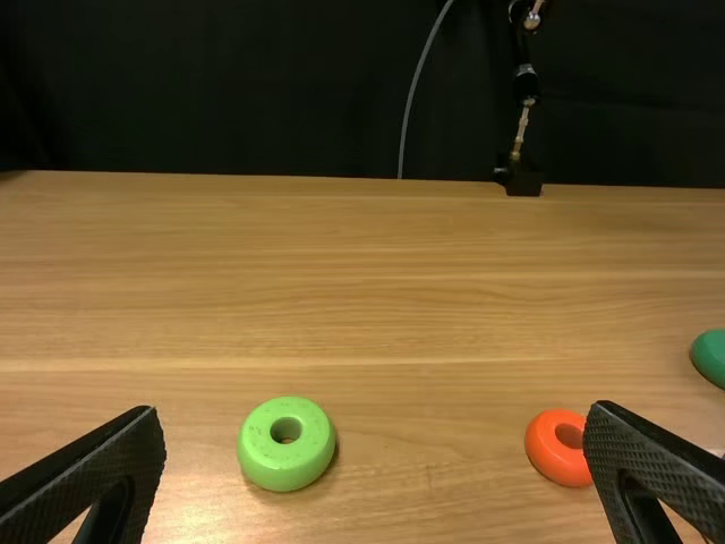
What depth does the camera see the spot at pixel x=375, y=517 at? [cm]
about 22.0 centimeters
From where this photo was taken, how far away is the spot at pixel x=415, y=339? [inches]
about 13.2 inches
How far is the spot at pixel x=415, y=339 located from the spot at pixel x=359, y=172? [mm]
about 433 millimeters
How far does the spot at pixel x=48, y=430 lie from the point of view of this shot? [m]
about 0.249 meters
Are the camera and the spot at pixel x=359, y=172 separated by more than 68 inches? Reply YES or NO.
NO
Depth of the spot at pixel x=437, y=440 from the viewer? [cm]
about 26.0 centimeters
